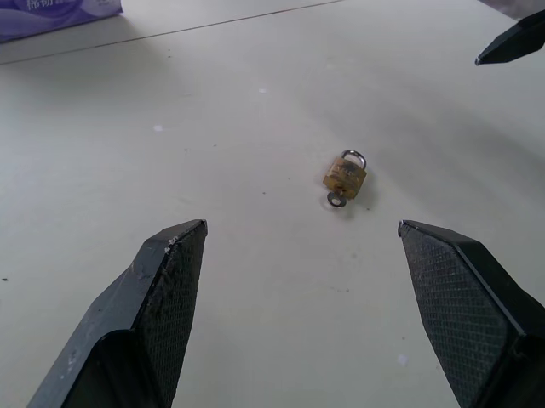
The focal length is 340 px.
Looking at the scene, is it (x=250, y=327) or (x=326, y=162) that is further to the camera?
(x=326, y=162)

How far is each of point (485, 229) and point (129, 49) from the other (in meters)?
0.270

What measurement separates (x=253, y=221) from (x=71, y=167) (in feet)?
0.302

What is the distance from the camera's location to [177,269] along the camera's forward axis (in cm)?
7.4

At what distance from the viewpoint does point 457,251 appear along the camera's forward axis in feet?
0.237

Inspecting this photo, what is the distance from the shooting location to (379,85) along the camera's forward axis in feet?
0.964

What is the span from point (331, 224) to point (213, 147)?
0.081m

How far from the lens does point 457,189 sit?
229 mm

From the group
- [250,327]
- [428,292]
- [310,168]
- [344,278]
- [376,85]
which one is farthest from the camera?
[376,85]

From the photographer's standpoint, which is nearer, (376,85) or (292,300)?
(292,300)

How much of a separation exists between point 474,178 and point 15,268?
27.4 centimetres

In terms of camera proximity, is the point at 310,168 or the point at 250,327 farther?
the point at 310,168

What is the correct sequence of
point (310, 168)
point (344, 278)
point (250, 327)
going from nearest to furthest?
point (250, 327), point (344, 278), point (310, 168)

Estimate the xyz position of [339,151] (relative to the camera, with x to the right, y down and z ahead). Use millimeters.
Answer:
(45, -36, 223)

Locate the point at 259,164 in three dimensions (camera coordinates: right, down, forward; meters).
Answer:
(-0.007, -0.024, 0.197)

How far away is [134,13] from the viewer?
0.269 metres

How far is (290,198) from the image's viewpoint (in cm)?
18.8

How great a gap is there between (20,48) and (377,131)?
9.60 inches

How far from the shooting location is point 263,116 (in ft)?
0.740

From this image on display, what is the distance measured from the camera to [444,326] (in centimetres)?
7.7

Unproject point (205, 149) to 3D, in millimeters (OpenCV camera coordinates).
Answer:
(-38, -32, 192)

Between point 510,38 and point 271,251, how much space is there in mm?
231

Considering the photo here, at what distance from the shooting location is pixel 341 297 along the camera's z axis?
15.6 cm
